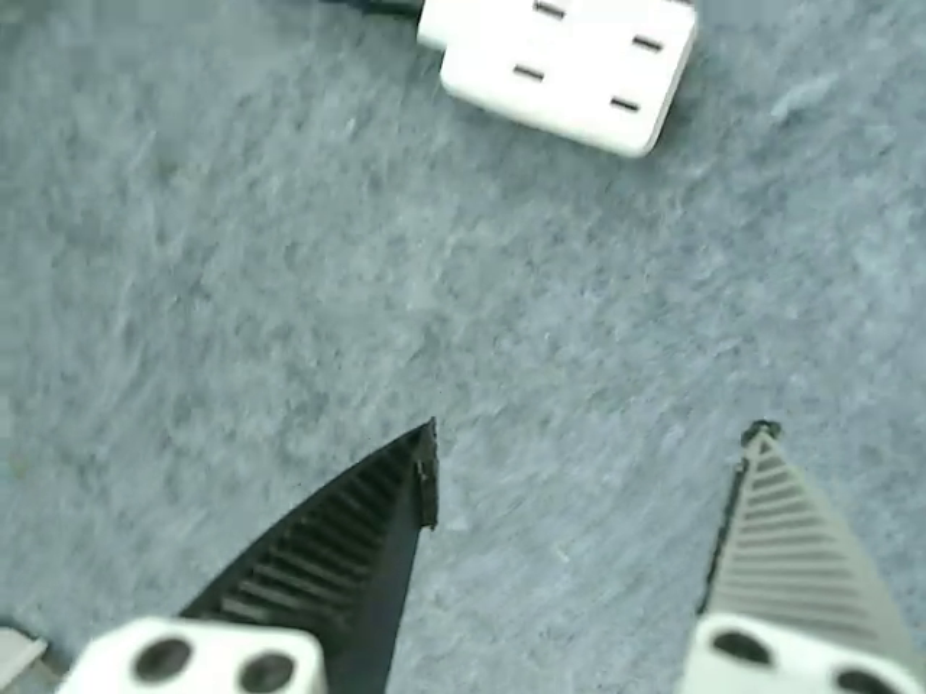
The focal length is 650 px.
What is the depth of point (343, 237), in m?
0.173
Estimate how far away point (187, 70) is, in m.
0.161
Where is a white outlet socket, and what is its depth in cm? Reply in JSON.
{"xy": [557, 65], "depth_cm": 13.6}
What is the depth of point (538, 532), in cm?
20.1
